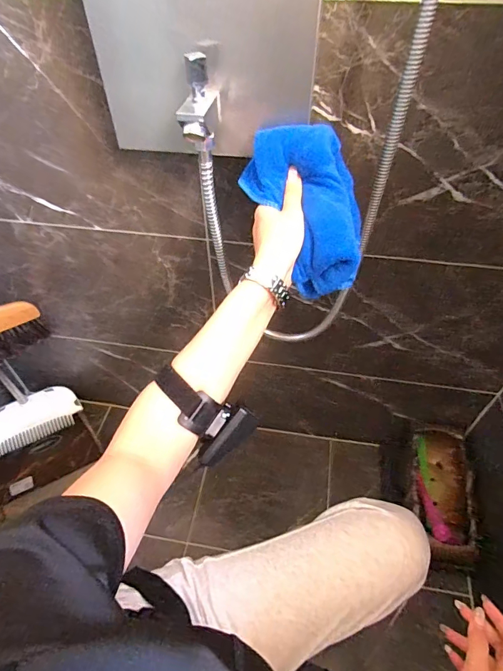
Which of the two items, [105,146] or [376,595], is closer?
[376,595]

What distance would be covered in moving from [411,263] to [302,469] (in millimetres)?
573

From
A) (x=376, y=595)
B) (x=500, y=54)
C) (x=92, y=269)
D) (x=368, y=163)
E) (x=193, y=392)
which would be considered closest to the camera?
(x=193, y=392)

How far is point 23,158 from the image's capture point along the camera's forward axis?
60.3 centimetres

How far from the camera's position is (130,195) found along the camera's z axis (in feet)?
1.970

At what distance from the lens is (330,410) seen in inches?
36.47

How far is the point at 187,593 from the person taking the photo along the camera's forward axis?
48.1cm

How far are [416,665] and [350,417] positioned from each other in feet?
1.492

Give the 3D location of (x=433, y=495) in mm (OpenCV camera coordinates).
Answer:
(404, 354, 888)

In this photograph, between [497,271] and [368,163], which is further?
[497,271]

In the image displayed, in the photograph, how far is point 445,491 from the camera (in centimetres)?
87.6

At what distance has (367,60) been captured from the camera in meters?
0.431

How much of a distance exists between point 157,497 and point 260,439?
2.237ft

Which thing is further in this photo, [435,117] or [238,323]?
[435,117]

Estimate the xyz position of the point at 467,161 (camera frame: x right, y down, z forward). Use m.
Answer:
(0.264, -0.213, 0.490)

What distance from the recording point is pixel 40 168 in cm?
61.2

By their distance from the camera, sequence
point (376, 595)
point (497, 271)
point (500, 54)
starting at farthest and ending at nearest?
1. point (497, 271)
2. point (376, 595)
3. point (500, 54)

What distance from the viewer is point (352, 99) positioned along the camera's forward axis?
18.13 inches

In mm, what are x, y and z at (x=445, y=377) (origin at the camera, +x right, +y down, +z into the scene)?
(381, 83, 788)

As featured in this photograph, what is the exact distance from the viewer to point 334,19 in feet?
1.344

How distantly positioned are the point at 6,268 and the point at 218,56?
64.9cm

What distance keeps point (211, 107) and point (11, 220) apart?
1.557 feet

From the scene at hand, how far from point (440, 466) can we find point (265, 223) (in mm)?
782
